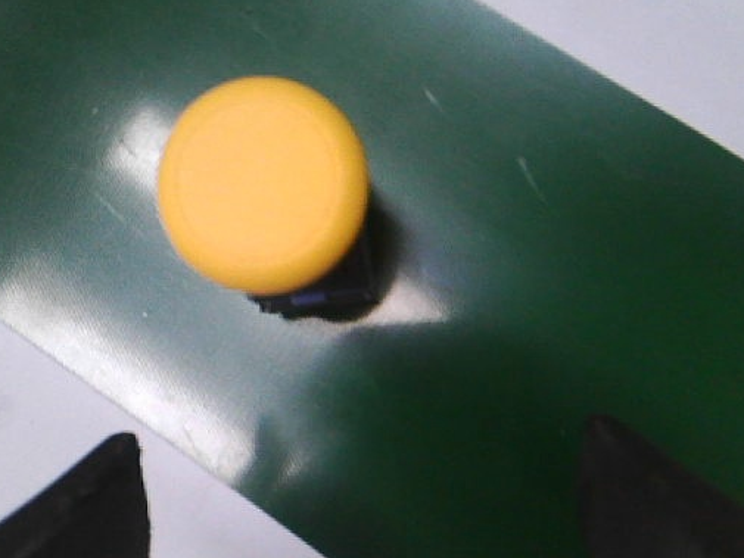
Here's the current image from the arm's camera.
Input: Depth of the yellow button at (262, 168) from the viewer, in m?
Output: The depth is 0.127 m.
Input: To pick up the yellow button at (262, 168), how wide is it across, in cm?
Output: Around 3.7 cm, I'd say.
